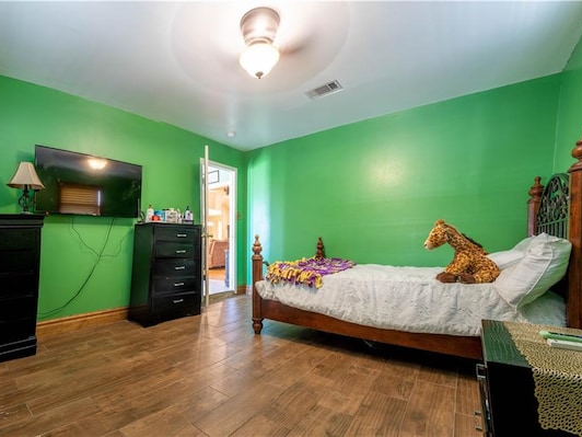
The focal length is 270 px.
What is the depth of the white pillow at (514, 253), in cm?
184.9
